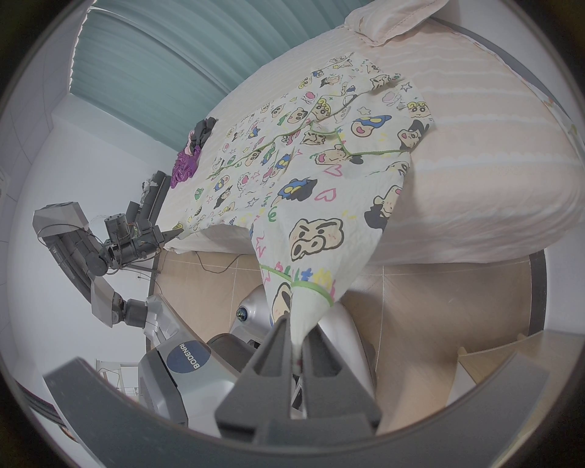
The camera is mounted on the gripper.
the depth at point (338, 115), in inches? Format: JSON
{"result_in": 9.4}
From the camera, how far is point (184, 110), in inches? Format: JSON
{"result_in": 56.0}
Is the gap between the camera and point (408, 235) smaller than 4 inches? Format: JSON
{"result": false}
Find the distance between point (186, 331) and the camera. I need it in inches. Format: JSON
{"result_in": 9.7}
Camera-to-point (389, 233) range, in inches? Format: JSON
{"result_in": 8.2}
